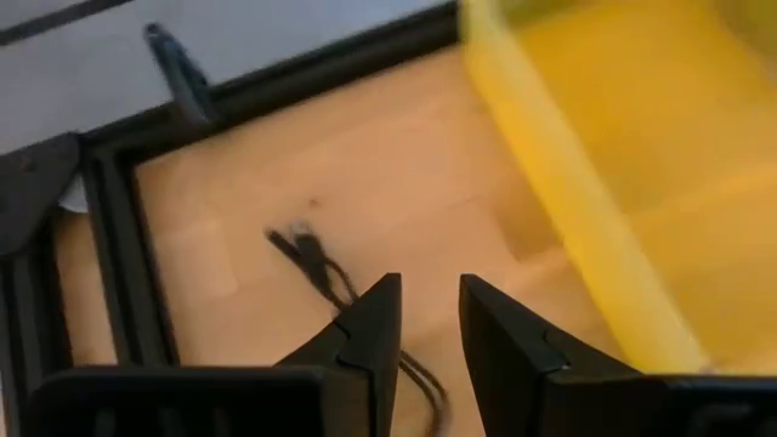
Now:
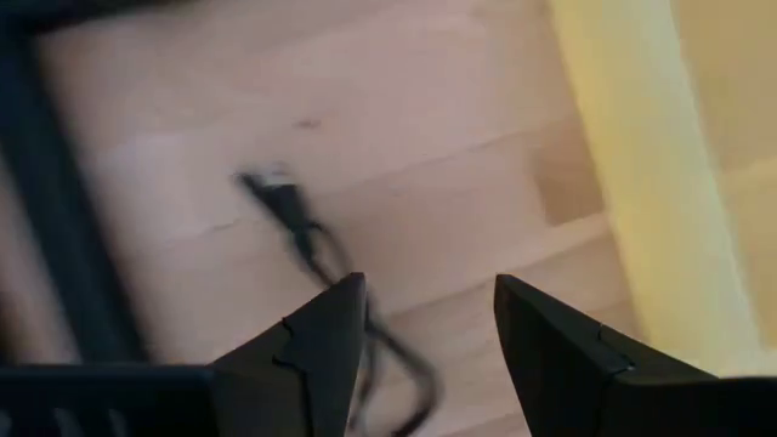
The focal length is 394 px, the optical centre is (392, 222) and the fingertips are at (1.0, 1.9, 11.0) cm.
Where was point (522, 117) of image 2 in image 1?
[480, 179]
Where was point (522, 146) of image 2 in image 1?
[483, 199]
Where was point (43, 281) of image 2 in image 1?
[110, 336]
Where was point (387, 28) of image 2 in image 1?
[375, 130]
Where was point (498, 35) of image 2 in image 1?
[454, 128]
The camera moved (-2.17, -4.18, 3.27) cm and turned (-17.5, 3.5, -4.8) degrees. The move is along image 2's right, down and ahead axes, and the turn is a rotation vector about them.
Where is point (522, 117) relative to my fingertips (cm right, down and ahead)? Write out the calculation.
Same point in image 1: (480, 179)
Lens distortion: small
With the camera's turn undone = (480, 179) rotated by (17.5, -3.5, 4.8) degrees = (470, 58)
Shift in y = 58 - 117 = -59 px
Pixels from centre = 58 - 222 = -164 px
Depth = (focal length * move down - pixels from centre * move ahead) / shift = (394 * (-4.18) - (-164) * 3.27) / (-59) = (-1646.92 - (-536.28)) / (-59) = -1110.64 / (-59) = 18.8 cm
Right of the camera = (x - centre x) * depth / focal length = (522 - 392) * 18.8 / 394 = 6.2 cm
Down from the camera = (y - centre y) * depth / focal length = (117 - 222) * 18.8 / 394 = -5.0 cm
From the fingertips = (right, down, depth) - fingertips = (6.2, -5.0, 18.8) - (1.0, 1.9, 11.0) = (5.2, -6.9, 7.8) cm
Between the fingers? no
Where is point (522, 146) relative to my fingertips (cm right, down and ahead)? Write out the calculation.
Same point in image 1: (483, 199)
Lens distortion: small
With the camera's turn undone = (483, 199) rotated by (17.5, -3.5, 4.8) degrees = (470, 81)
Shift in y = 81 - 146 = -65 px
Pixels from centre = 81 - 222 = -141 px
Depth = (focal length * move down - pixels from centre * move ahead) / shift = (394 * (-4.18) - (-141) * 3.27) / (-65) = (-1646.92 - (-461.07)) / (-65) = -1185.85 / (-65) = 18.2 cm
Right of the camera = (x - centre x) * depth / focal length = (522 - 392) * 18.2 / 394 = 6.0 cm
Down from the camera = (y - centre y) * depth / focal length = (146 - 222) * 18.2 / 394 = -3.5 cm
From the fingertips = (right, down, depth) - fingertips = (6.0, -3.5, 18.2) - (1.0, 1.9, 11.0) = (5.0, -5.4, 7.2) cm
Between the fingers? no
